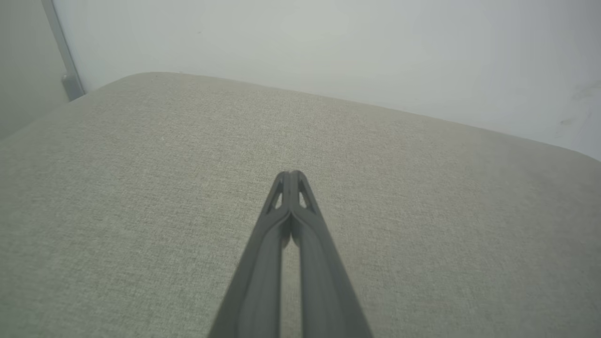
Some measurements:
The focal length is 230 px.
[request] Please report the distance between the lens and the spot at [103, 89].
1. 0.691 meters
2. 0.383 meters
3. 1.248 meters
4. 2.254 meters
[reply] 2
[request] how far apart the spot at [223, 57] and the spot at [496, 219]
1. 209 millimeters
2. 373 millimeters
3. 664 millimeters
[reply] 3
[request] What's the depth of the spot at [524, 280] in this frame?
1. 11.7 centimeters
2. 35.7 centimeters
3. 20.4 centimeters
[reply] 3
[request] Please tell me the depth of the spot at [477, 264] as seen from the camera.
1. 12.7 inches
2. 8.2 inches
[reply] 2
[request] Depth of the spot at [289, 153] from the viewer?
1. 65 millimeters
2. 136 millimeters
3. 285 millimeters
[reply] 3
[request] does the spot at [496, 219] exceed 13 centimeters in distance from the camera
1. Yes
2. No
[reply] 1
